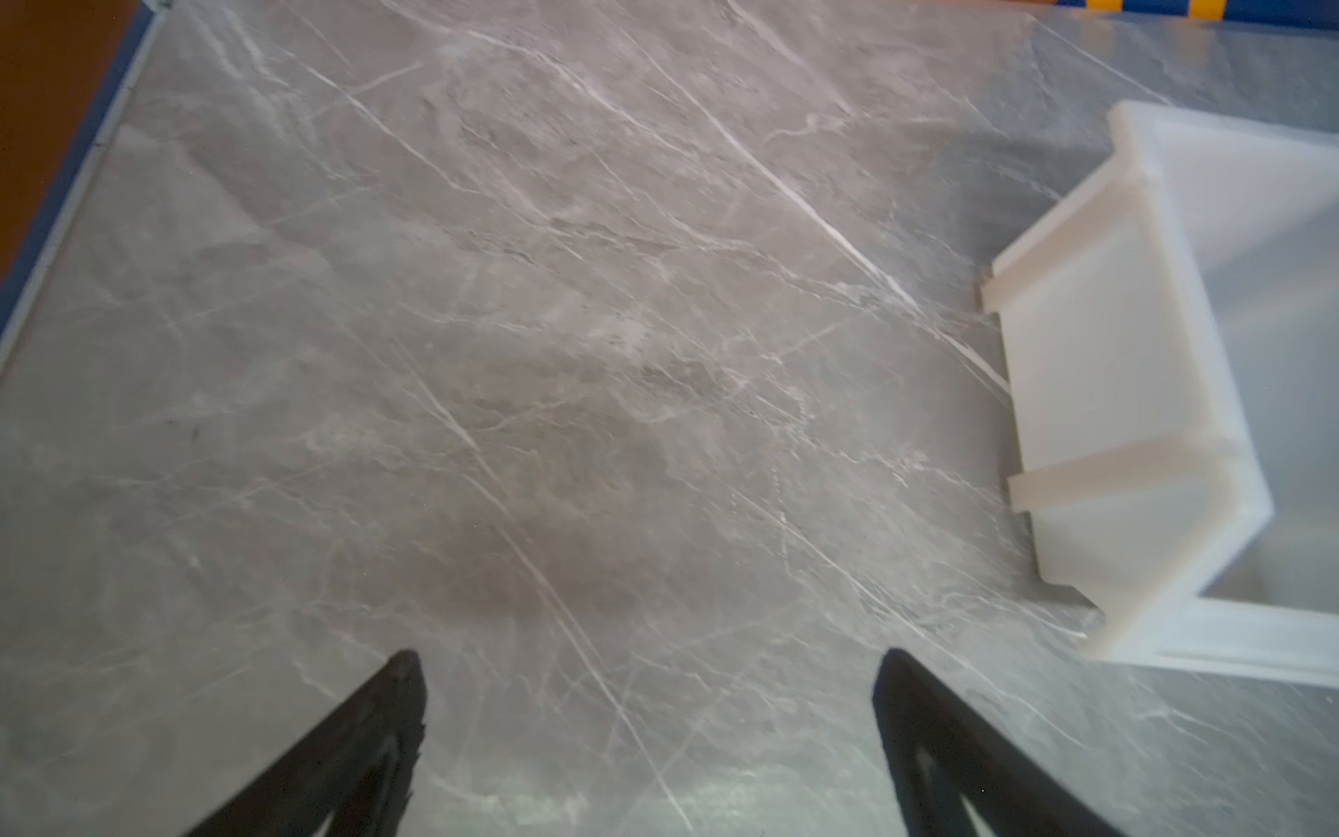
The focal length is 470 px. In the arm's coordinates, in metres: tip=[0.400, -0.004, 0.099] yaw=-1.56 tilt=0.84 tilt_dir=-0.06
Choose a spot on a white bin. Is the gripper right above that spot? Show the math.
White bin: pixel (1164, 294)
Spot straight below the gripper: (636, 648)
Error right in the picture ≈ 0.162 m
Error up in the picture ≈ 0.096 m
Picture right, in the arm's axes = (cos(yaw), sin(yaw)) = (cos(-1.56), sin(-1.56)) = (0.011, -1.000)
Picture up, in the arm's axes = (-sin(yaw), cos(yaw)) = (1.000, 0.011)
Move = error right * picture right + error up * picture up = 0.162 * (0.011, -1.000) + 0.096 * (1.000, 0.011) = (0.098, -0.161) m
Goal = tip + move = (0.400, -0.004) + (0.098, -0.161) = (0.498, -0.165) m
Length of the move = sqrt(0.098^2 + (-0.161)^2) = 0.188 m
Lined up (within 0.02 m)? 0.188 >= 0.02, so no
